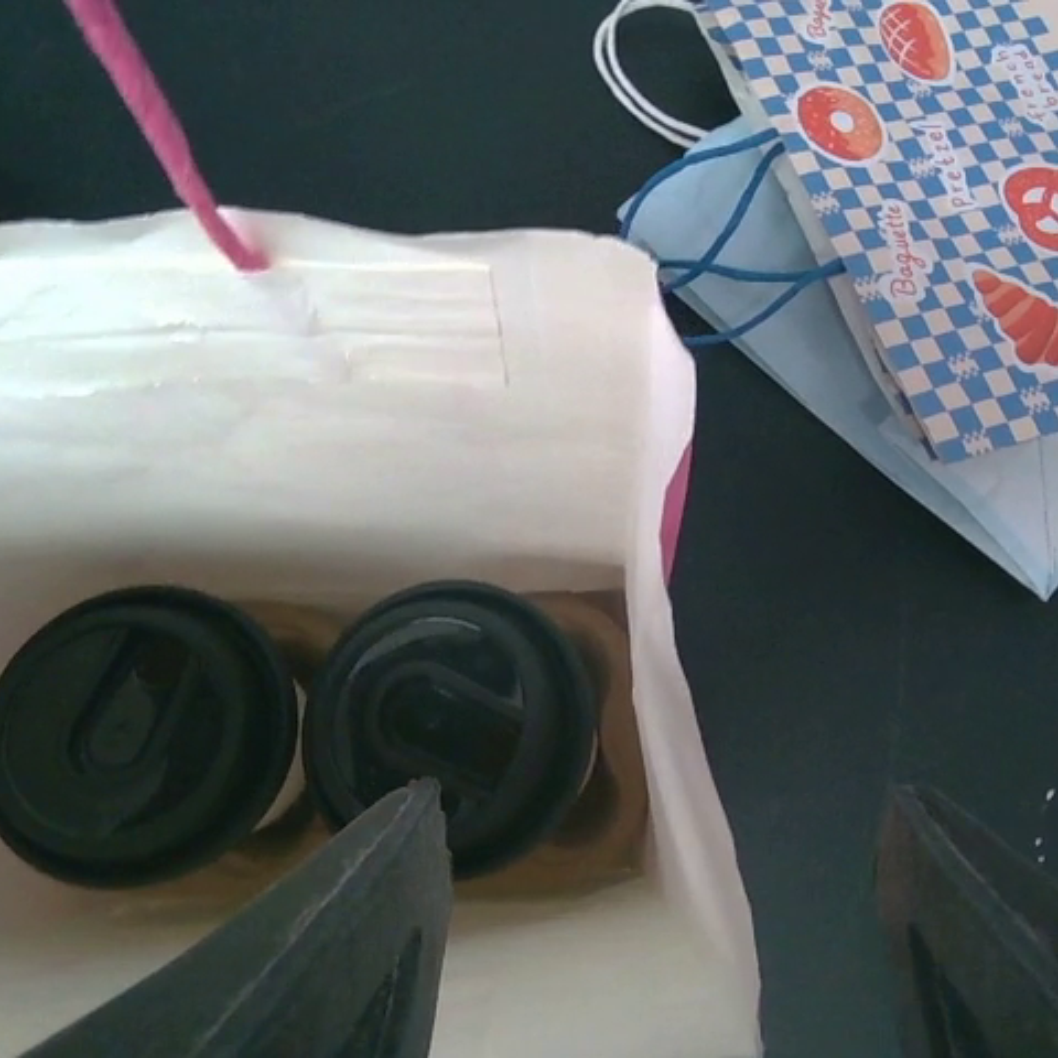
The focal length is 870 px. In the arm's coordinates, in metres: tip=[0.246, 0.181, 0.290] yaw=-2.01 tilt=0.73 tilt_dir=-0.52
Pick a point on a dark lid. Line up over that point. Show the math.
Dark lid: at (135, 739)
Where the gripper would land: (616, 788)
Offset right in the picture: about -0.141 m
Offset up in the picture: about 0.016 m
Picture right, in the arm's axes = (cos(yaw), sin(yaw)) = (cos(-2.01), sin(-2.01)) = (-0.425, -0.905)
Picture up, in the arm's axes = (-sin(yaw), cos(yaw)) = (0.905, -0.425)
Move = offset right * picture right + offset up * picture up = -0.141 * (-0.425, -0.905) + 0.016 * (0.905, -0.425) = (0.074, 0.121) m
Target = tip + move = (0.246, 0.181) + (0.074, 0.121) = (0.320, 0.302) m
Distance to move = sqrt(0.074^2 + 0.121^2) = 0.142 m
Already lined up (within 0.02 m)? 0.142 >= 0.02, so no
